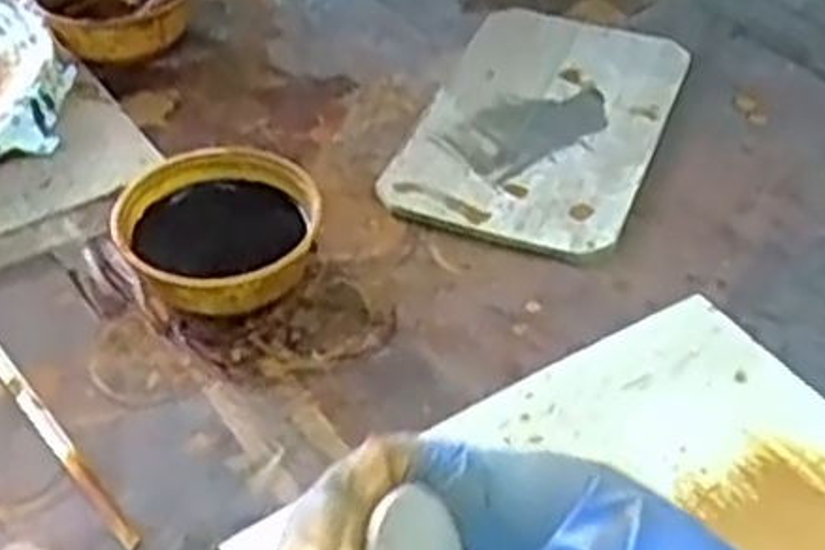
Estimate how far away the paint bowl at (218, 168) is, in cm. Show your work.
Opposite edges: (109, 229), (320, 229)
True size ~ 12.5 cm
Apparent size = 320 - 109 = 211 px
Focal length ~ 1180 px
Depth = focal length * true size / apparent size = 1180 * 12.5 / 211 = 69.9 cm
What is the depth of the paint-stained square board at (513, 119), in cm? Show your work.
Opposite edges: (577, 21), (487, 240)
True size ~ 16.4 cm
Apparent size = sqrt((577 - 487)**2 + (240 - 21)**2) = 237 px
Depth = focal length * true size / apparent size = 1180 * 16.4 / 237 = 81.7 cm
